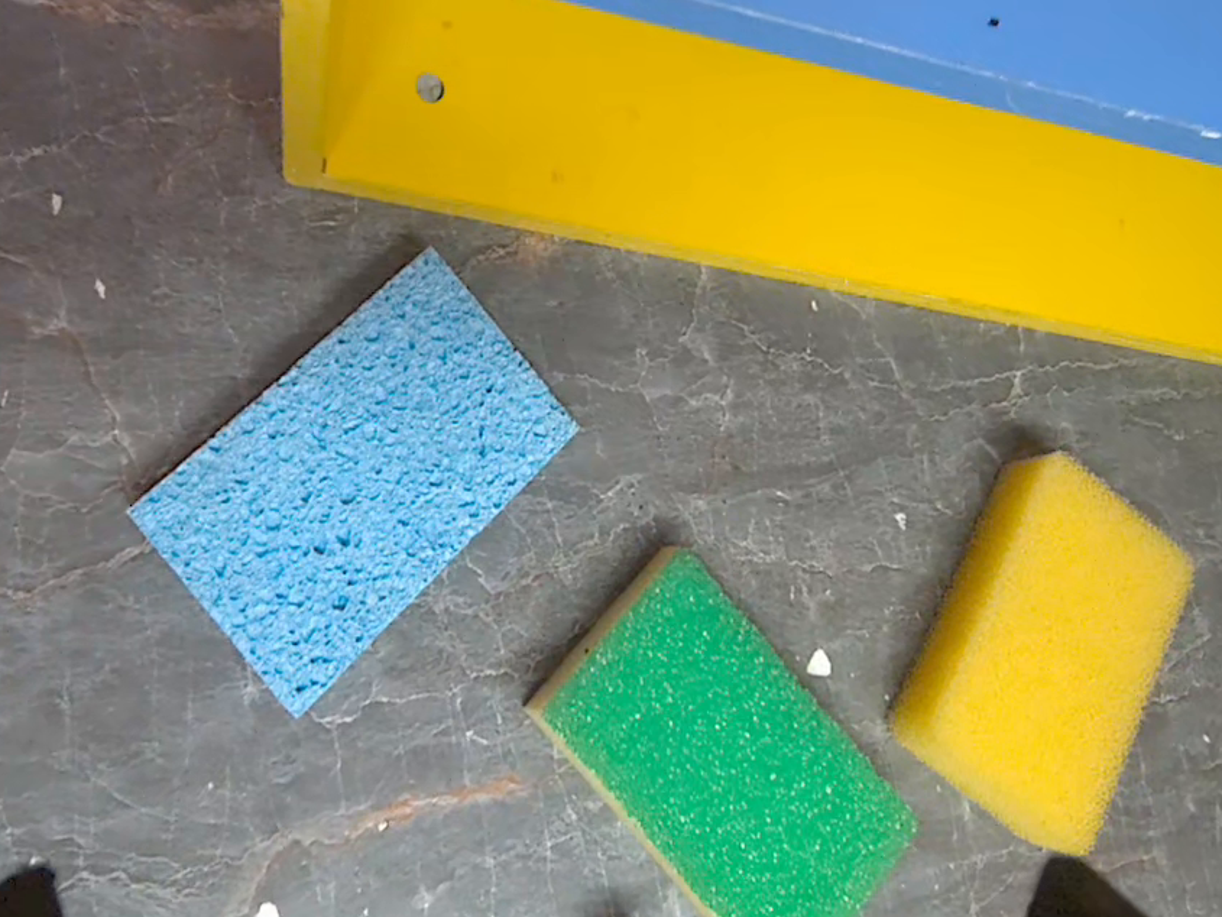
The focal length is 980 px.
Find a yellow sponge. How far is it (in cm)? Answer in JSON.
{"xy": [1040, 655], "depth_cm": 33.2}
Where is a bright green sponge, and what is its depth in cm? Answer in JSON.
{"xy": [674, 705], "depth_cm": 30.4}
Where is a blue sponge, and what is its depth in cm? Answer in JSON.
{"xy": [308, 524], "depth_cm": 29.4}
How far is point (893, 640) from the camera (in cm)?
34.7
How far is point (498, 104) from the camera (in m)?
0.338
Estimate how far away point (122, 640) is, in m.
0.288
